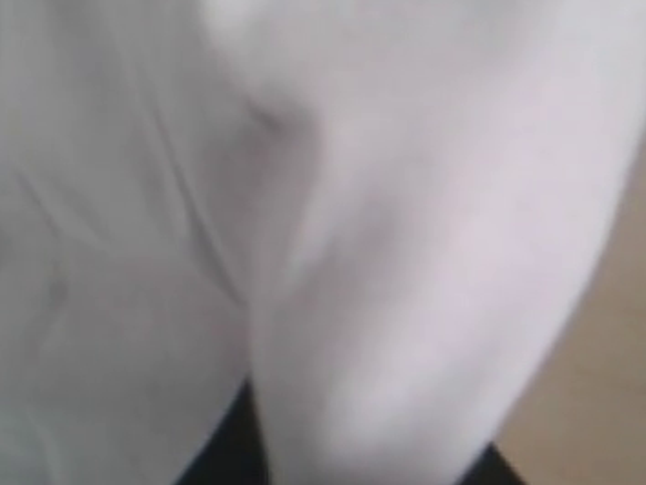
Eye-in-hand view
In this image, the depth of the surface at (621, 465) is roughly 145 mm.
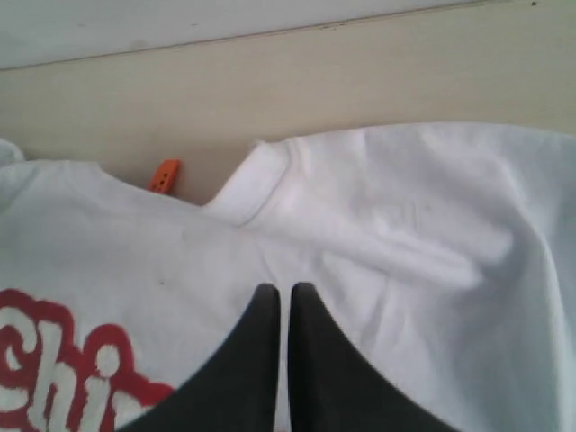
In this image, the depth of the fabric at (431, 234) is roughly 168 mm.
